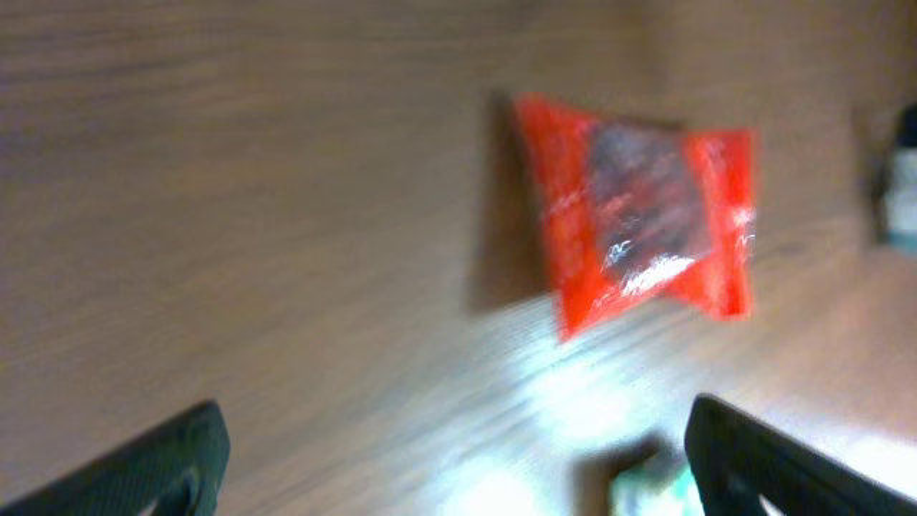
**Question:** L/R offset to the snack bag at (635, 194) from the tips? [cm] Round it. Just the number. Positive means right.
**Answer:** 9

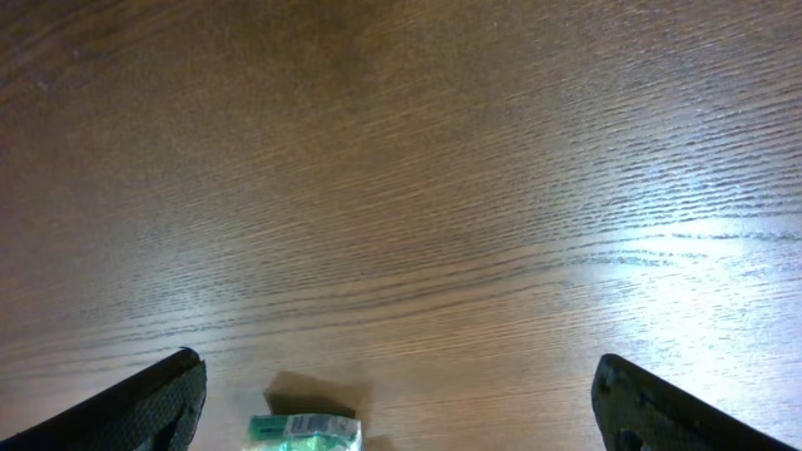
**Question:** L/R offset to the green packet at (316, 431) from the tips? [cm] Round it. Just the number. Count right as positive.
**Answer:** -5

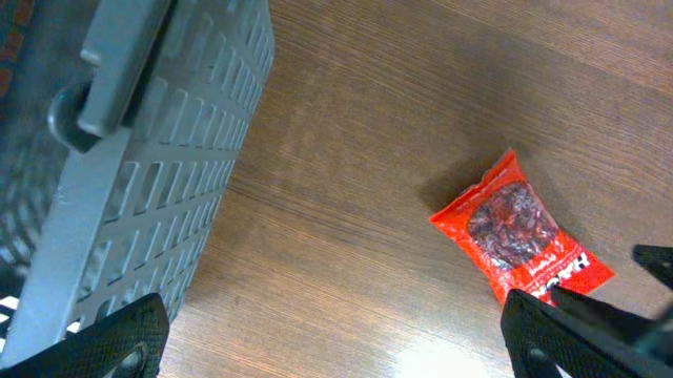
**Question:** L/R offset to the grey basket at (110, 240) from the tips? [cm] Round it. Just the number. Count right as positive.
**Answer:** -10

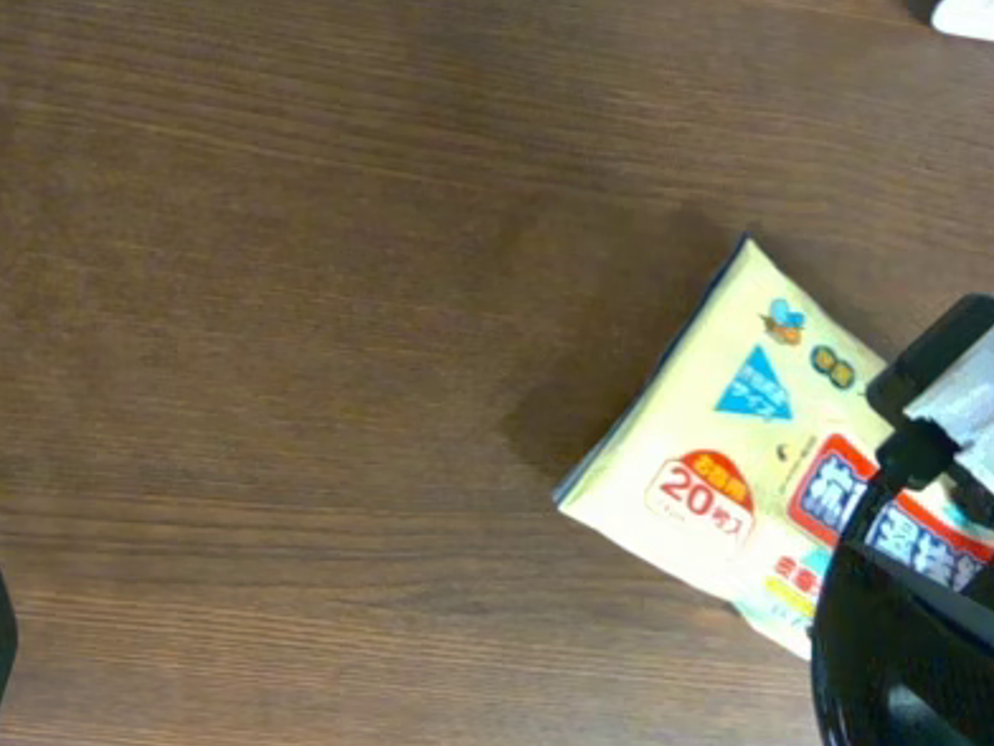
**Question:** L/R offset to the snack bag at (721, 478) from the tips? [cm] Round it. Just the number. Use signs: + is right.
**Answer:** 11

